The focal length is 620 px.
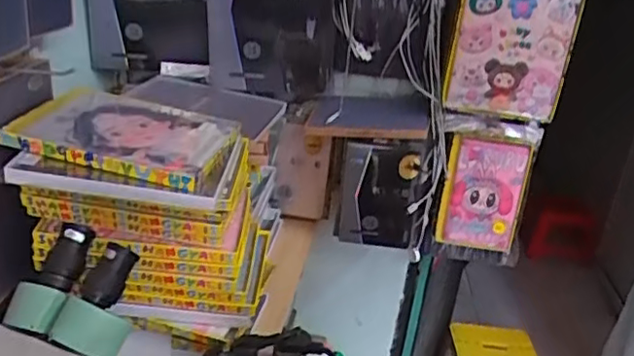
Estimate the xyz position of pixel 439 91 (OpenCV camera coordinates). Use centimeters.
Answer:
(21.6, -15.2, 110.6)

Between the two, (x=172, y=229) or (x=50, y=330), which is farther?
(x=172, y=229)

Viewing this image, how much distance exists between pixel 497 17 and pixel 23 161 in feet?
2.409

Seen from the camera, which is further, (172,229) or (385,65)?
(385,65)

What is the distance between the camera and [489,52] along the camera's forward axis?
3.368ft

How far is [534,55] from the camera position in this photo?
102.1cm

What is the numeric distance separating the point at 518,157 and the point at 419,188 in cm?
19.0

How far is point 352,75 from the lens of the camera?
1.132 m

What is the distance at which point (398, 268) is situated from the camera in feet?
4.918

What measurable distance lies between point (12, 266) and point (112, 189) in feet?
0.866

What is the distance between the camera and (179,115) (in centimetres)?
100.2

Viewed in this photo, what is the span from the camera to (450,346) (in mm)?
2144

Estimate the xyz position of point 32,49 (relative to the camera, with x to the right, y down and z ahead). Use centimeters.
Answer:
(-48.3, -21.9, 106.1)

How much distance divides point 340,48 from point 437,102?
19.7cm

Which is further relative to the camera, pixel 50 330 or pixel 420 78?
pixel 420 78

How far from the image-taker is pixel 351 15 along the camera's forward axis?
1048 mm

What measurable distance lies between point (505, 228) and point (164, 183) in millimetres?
688

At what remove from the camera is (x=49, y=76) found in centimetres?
93.0

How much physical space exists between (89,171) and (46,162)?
0.215ft

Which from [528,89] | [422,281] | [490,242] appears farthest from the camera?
[422,281]

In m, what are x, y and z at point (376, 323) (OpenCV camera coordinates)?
(0.145, 0.353, 1.517)

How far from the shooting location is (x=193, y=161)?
835mm

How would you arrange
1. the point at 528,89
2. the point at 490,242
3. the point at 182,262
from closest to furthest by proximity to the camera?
the point at 182,262 → the point at 528,89 → the point at 490,242
